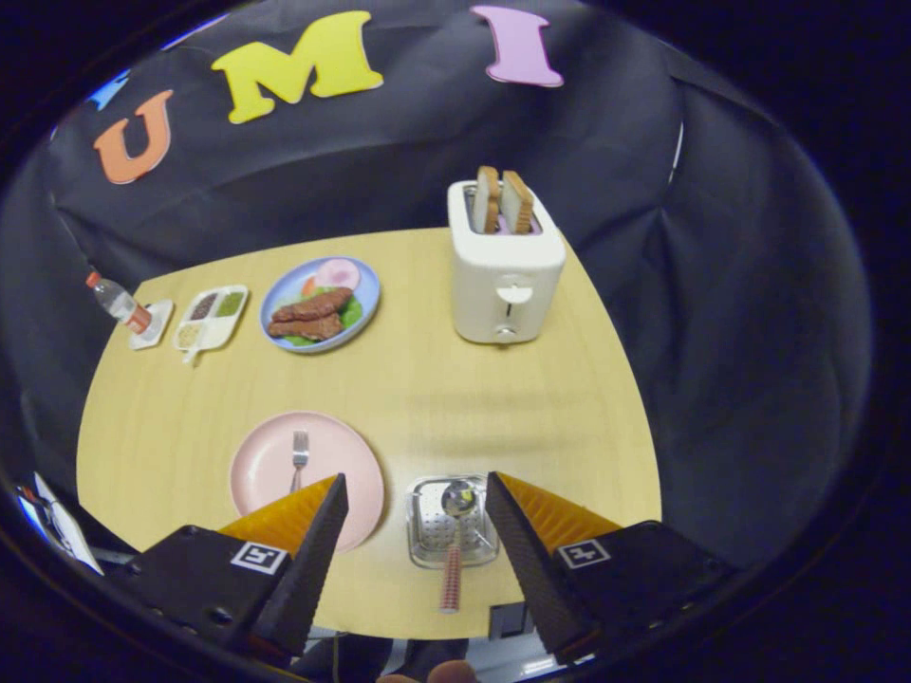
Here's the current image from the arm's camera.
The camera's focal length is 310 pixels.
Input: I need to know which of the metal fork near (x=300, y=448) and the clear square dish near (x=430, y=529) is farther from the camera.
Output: metal fork
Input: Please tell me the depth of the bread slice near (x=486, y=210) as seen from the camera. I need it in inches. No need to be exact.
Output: 13
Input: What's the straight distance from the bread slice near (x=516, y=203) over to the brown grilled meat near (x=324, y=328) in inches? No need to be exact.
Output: 12
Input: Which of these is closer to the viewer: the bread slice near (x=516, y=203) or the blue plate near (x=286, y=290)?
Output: bread slice
